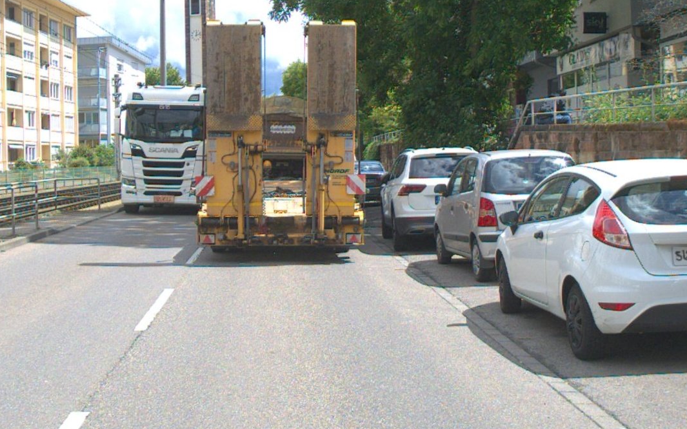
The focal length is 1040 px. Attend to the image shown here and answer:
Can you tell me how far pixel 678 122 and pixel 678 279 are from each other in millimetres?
5275

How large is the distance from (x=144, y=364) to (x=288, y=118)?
18716mm

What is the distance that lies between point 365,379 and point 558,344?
1.97 meters

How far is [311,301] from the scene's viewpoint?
11625mm

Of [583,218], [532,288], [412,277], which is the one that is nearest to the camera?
[583,218]

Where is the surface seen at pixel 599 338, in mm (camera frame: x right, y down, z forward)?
(1940, 895, 8065)

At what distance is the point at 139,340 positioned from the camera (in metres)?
8.92

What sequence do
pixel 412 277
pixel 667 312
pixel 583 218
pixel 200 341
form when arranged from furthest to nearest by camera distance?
pixel 412 277 → pixel 200 341 → pixel 583 218 → pixel 667 312

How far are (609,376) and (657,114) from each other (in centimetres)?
684

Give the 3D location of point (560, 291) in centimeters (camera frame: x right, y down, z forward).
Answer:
(182, 61, 890)

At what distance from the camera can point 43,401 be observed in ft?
21.9

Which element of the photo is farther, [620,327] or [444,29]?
[444,29]

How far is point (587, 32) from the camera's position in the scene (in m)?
29.3

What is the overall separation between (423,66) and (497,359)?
19.0m

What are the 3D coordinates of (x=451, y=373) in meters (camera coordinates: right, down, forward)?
(0.79, 1.11, 7.77)

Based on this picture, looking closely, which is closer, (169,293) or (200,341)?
(200,341)

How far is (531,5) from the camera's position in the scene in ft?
78.6

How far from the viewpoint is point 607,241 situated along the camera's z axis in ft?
26.0

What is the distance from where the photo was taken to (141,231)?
891 inches

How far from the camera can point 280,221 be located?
51.1 feet

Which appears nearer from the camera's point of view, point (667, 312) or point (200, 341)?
point (667, 312)

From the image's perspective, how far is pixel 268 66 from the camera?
15403 mm

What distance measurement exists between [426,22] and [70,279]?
13972 millimetres
